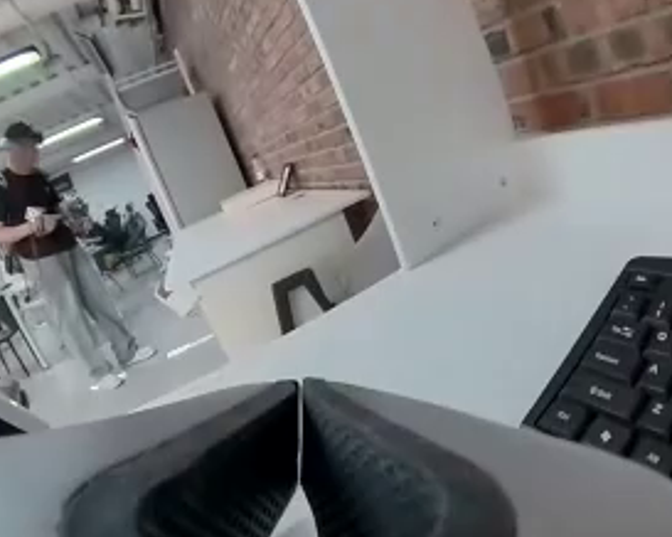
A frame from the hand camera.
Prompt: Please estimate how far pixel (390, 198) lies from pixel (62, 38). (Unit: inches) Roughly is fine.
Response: 161 in

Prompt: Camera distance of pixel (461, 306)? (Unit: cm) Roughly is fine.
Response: 33 cm

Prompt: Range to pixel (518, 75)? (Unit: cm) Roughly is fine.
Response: 49 cm

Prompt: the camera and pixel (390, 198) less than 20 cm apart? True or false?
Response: false

